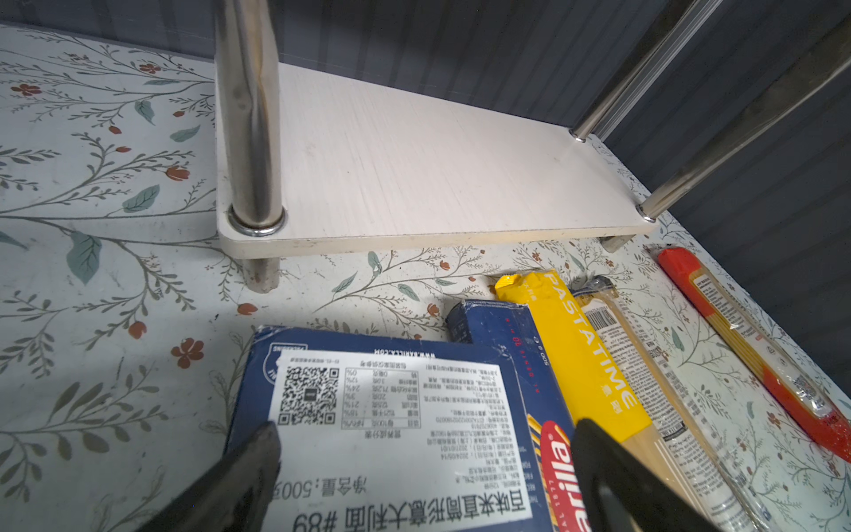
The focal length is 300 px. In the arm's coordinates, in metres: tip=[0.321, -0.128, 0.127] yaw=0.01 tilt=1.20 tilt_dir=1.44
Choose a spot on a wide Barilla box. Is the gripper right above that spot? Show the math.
Wide Barilla box: at (400, 418)
Where the gripper would land: (390, 463)
Gap right in the picture ≈ 0.003 m
Gap up in the picture ≈ 0.016 m
Picture right, in the arm's axes = (cos(yaw), sin(yaw)) = (cos(0.01), sin(0.01)) = (1.000, 0.010)
Picture up, in the arm's axes = (-sin(yaw), cos(yaw)) = (-0.010, 1.000)
Move = gap right * picture right + gap up * picture up = 0.003 * (1.000, 0.010) + 0.016 * (-0.010, 1.000) = (0.003, 0.016) m
Target = tip + move = (0.321, -0.128) + (0.003, 0.016) = (0.324, -0.112) m
Length of the move = sqrt(0.003^2 + 0.016^2) = 0.016 m
Lined up (within 0.02 m)? 0.016 < 0.02, so yes
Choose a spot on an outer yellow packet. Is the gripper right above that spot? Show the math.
Outer yellow packet: at (598, 394)
Where the gripper would land: (390, 463)
Gap right in the picture ≈ 0.187 m
Gap up in the picture ≈ 0.062 m
Picture right, in the arm's axes = (cos(yaw), sin(yaw)) = (cos(0.01), sin(0.01)) = (1.000, 0.010)
Picture up, in the arm's axes = (-sin(yaw), cos(yaw)) = (-0.010, 1.000)
Move = gap right * picture right + gap up * picture up = 0.187 * (1.000, 0.010) + 0.062 * (-0.010, 1.000) = (0.186, 0.064) m
Target = tip + move = (0.321, -0.128) + (0.186, 0.064) = (0.507, -0.064) m
Length of the move = sqrt(0.186^2 + 0.064^2) = 0.197 m
Lined up (within 0.02 m)? 0.197 >= 0.02, so no
